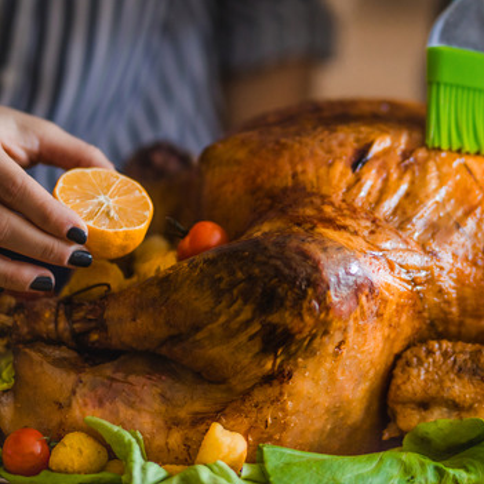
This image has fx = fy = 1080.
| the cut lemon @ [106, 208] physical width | 0.054 m. |
